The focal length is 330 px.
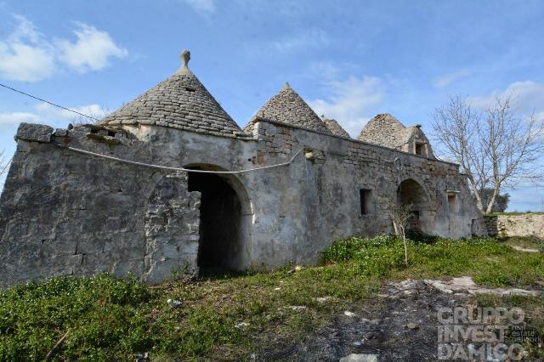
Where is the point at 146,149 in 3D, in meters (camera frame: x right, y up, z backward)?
(-2.57, 0.65, -6.75)

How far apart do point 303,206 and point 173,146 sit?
11.8ft

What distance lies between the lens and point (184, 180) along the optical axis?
22.6ft

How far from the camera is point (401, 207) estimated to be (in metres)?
10.8

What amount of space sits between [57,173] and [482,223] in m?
15.6

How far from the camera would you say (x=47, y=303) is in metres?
4.54

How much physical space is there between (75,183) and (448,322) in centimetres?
636

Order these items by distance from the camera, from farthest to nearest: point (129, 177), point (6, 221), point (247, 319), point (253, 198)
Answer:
point (253, 198)
point (129, 177)
point (6, 221)
point (247, 319)

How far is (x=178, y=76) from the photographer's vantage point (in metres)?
9.08

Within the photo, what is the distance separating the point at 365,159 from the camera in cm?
1055

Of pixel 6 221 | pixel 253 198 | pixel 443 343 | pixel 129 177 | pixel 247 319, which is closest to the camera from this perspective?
pixel 443 343

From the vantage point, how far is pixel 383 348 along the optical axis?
3.57 meters

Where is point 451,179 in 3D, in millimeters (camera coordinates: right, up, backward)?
(7373, 52, -13477)

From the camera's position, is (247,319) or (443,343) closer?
(443,343)

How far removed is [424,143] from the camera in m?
16.5

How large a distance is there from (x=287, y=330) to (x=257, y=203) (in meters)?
4.06

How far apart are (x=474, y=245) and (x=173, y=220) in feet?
33.8

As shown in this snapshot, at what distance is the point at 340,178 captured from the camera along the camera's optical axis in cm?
968

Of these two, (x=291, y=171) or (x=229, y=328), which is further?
(x=291, y=171)

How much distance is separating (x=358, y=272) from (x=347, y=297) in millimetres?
1751

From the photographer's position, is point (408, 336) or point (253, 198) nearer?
point (408, 336)

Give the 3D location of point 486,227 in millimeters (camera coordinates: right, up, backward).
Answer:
(10593, -2286, -16219)

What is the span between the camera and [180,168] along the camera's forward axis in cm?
678
